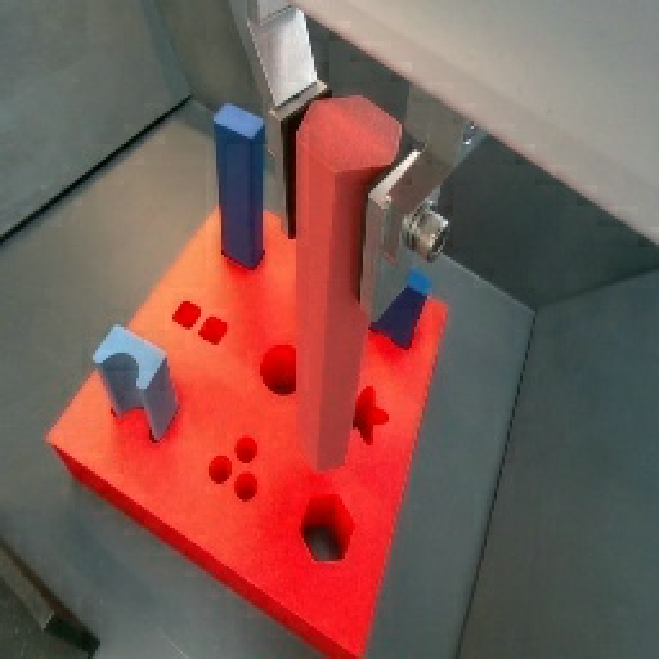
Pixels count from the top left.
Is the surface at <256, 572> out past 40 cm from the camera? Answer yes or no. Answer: no
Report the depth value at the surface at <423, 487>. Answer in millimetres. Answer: Seen from the camera, the surface at <423, 487> lies at a depth of 337 mm.
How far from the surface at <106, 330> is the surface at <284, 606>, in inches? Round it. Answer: Measured in 3D, the distance from the surface at <284, 606> to the surface at <106, 330> is 10 in.
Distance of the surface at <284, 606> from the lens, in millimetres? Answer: Measured from the camera, the surface at <284, 606> is 239 mm away.
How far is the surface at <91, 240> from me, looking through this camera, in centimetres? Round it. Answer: The surface at <91, 240> appears at a camera distance of 42 cm.
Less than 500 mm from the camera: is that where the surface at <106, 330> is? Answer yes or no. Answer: yes
